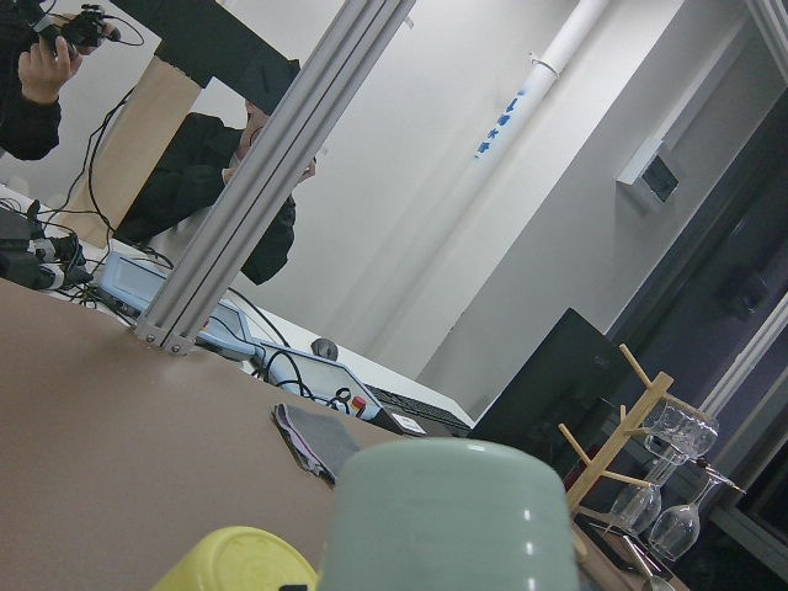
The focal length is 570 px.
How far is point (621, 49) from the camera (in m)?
2.55
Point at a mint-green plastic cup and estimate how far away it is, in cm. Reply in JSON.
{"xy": [436, 514], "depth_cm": 10.9}
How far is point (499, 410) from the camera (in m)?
1.10
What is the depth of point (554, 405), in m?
1.23
